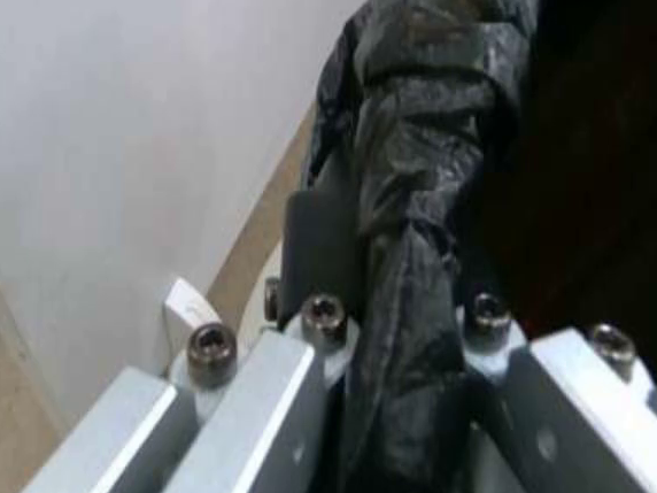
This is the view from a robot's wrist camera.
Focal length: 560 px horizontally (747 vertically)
<question>I need the actual distance from the point at 159,312 to the point at 407,456, not the on-screen one. Give it in inches.</question>
<answer>approx 16.2 in</answer>
<question>I need the actual distance from the point at 155,128 to the point at 146,216, not the on-screen one. Give it in inches.</question>
<answer>approx 2.2 in</answer>
<question>I need the actual distance from the point at 399,432 to the point at 331,380, not the on-screen one. Give it in inches.</question>
<answer>approx 0.5 in</answer>
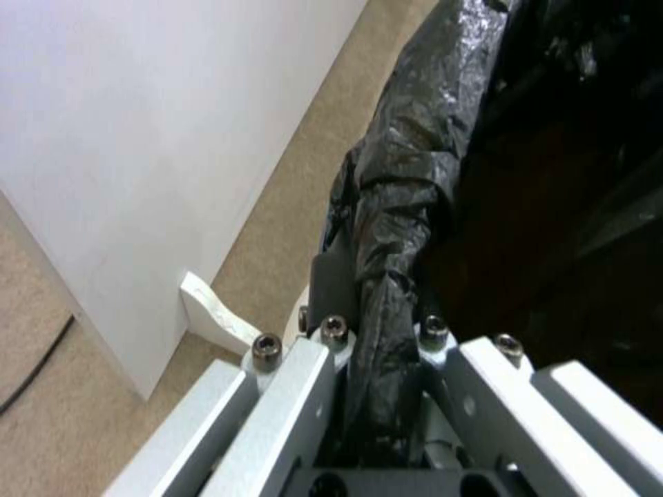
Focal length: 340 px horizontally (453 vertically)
<question>I need the actual distance from the point at 318,163 to the point at 262,251, not the on-screen one. Give it in inches.</question>
<answer>approx 8.9 in</answer>
<question>I need the actual distance from the point at 141,266 to the point at 422,67, not the on-screen one. Give it in inches.</question>
<answer>approx 13.9 in</answer>
<question>I need the actual distance from the point at 54,137 to the point at 162,163, not the on-screen one. Give it in inches.</question>
<answer>approx 4.9 in</answer>
